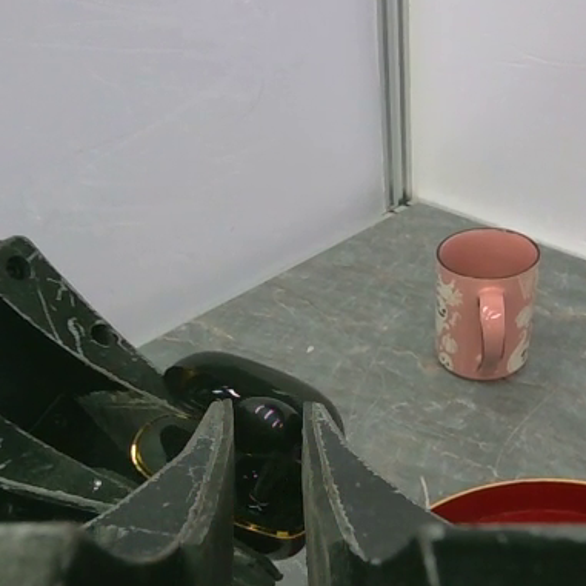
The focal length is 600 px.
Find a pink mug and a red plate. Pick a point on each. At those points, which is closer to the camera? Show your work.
Pink mug: at (486, 265), depth ≈ 54.1 cm
Red plate: at (520, 502), depth ≈ 43.9 cm
Depths: 43.9 < 54.1
Closer to the camera: red plate
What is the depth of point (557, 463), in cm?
47.7
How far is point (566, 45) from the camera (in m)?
0.638
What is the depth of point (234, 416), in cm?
14.1
